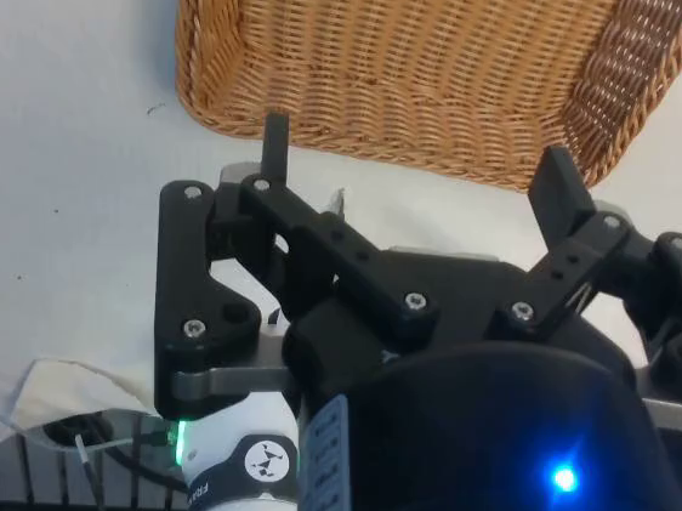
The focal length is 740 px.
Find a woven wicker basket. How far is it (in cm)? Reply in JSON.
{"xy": [448, 57], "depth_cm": 49.6}
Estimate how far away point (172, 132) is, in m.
0.538
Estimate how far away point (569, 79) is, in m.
0.513
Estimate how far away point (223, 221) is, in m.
0.176
